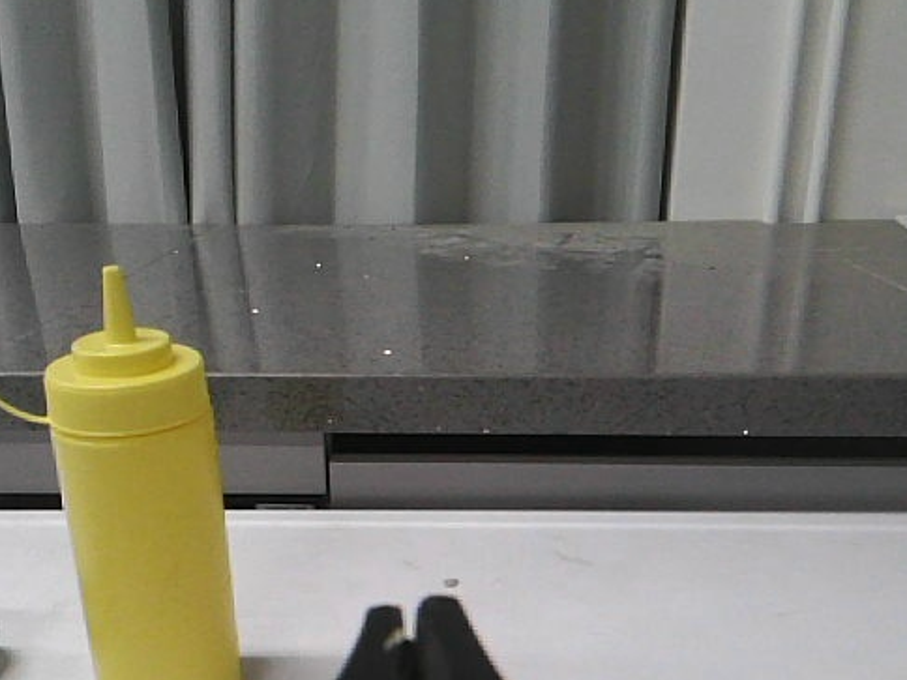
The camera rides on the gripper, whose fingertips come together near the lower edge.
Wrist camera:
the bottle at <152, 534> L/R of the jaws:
left
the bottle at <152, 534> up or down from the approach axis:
down
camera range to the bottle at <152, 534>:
364 millimeters
